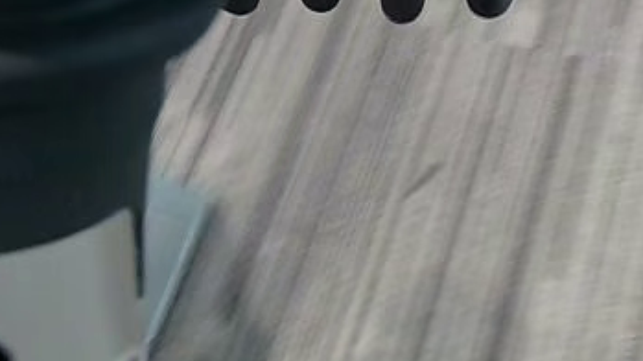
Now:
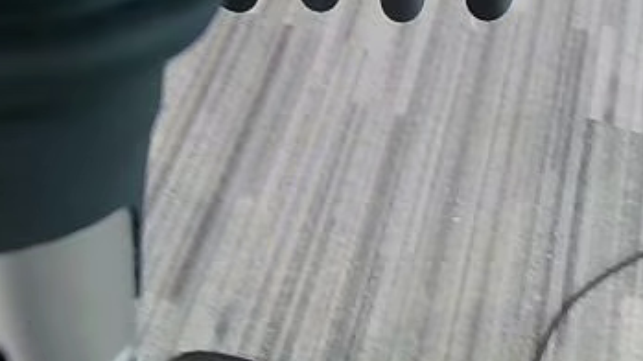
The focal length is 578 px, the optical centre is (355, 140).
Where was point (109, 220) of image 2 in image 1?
on the gripper
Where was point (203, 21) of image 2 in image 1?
on the gripper
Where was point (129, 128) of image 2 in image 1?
on the gripper
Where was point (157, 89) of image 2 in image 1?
on the gripper
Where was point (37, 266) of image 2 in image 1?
on the gripper
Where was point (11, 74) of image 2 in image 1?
on the gripper
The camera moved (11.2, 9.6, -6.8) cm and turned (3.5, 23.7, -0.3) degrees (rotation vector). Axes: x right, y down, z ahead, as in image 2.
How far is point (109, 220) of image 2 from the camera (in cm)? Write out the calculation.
Same point in image 1: it moves with the camera, so can't triangulate
Depth ≈ 6.1 cm
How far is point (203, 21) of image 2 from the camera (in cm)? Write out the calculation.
Same point in image 1: it moves with the camera, so can't triangulate
Depth ≈ 6.3 cm
